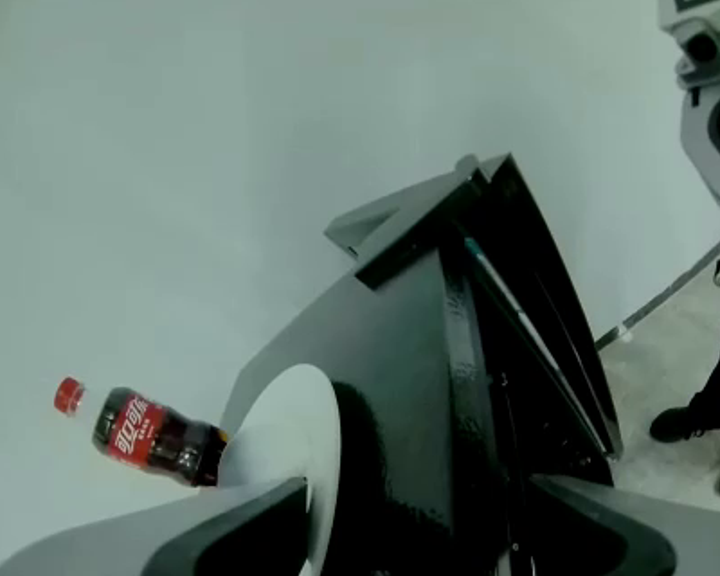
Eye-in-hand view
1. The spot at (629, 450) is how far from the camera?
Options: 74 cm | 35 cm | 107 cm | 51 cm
51 cm
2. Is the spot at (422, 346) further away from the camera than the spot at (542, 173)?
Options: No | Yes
No
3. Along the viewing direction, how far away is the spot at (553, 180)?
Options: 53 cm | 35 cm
53 cm
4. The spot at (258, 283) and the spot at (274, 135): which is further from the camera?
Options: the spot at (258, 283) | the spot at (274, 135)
the spot at (258, 283)
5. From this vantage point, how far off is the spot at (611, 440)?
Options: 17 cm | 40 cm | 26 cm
40 cm
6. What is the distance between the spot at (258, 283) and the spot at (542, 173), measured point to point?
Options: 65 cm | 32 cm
65 cm
